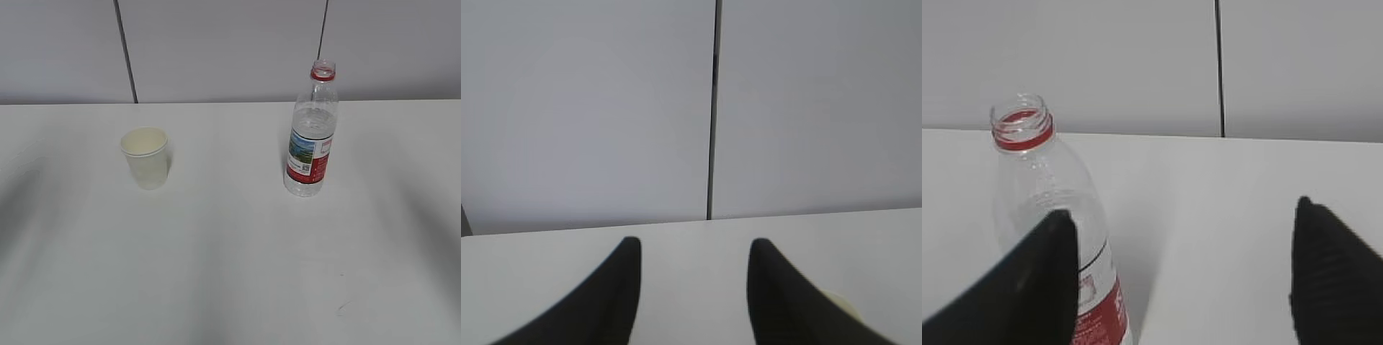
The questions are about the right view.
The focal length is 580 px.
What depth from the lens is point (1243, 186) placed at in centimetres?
56.6

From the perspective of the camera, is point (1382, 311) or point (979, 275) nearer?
point (1382, 311)

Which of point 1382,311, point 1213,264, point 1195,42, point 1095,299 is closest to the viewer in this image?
point 1382,311

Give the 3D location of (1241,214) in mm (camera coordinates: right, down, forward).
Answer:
(83, 39, 538)

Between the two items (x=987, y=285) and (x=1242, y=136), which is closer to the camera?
(x=987, y=285)

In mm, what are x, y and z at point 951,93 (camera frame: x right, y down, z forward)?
(-231, -93, 682)

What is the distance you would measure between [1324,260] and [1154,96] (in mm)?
535

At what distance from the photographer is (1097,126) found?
2.206ft

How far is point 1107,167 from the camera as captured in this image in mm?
614

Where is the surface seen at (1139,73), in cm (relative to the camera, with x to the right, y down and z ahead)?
(-1.3, -10.6, 61.3)

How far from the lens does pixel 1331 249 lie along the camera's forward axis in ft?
0.332

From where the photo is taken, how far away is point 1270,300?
0.464 m

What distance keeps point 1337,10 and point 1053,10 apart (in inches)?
11.10

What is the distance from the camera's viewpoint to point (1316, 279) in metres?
0.109

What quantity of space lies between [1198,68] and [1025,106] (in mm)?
304

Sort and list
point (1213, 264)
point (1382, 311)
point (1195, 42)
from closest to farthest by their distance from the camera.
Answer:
point (1382, 311) < point (1213, 264) < point (1195, 42)

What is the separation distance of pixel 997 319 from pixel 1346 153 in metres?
0.547

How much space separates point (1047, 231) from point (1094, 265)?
9.89 inches

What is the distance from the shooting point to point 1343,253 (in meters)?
0.097

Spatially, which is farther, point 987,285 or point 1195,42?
point 1195,42

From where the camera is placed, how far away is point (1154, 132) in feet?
2.170

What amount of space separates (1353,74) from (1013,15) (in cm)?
35.2

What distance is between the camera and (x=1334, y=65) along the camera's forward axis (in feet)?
1.853
